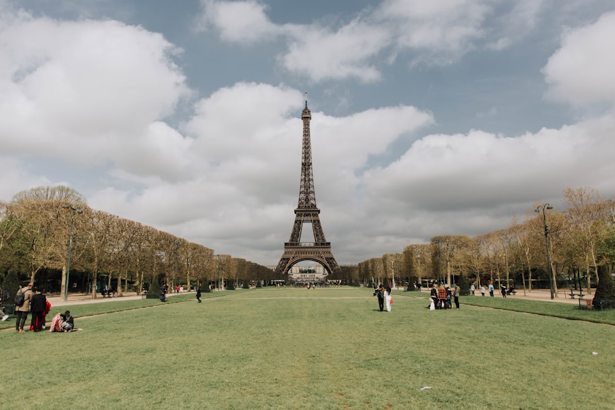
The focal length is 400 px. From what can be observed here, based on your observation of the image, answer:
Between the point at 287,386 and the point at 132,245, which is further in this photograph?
the point at 132,245

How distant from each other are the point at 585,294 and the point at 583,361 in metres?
43.1

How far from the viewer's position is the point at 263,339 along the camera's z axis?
12954 mm

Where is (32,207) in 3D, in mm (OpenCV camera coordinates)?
(-30708, 264, 45200)

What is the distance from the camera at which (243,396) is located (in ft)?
22.3

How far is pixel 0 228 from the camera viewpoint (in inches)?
1857

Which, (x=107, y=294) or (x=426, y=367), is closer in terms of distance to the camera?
(x=426, y=367)

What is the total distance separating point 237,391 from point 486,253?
61.5 meters

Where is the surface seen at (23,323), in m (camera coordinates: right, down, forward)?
(-10.60, 4.43, 15.07)

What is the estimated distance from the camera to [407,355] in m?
10.2

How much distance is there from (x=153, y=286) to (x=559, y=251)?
48832 mm

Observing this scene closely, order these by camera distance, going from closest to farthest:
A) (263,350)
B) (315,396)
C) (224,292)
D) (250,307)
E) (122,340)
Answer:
(315,396)
(263,350)
(122,340)
(250,307)
(224,292)

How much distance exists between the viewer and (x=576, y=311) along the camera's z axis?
22.2 m

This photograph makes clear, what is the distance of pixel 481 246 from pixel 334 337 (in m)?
56.3

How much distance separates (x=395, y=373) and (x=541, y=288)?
74310 millimetres

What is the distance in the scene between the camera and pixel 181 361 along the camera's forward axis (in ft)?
31.4

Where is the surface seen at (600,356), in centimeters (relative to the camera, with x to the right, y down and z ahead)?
(705, 366, 974)

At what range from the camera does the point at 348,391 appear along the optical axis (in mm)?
7119

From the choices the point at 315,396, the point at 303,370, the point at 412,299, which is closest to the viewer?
the point at 315,396

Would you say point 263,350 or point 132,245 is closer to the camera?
point 263,350

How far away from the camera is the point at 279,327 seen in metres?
16.1

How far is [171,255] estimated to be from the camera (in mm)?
59366

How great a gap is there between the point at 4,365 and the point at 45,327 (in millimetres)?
8482
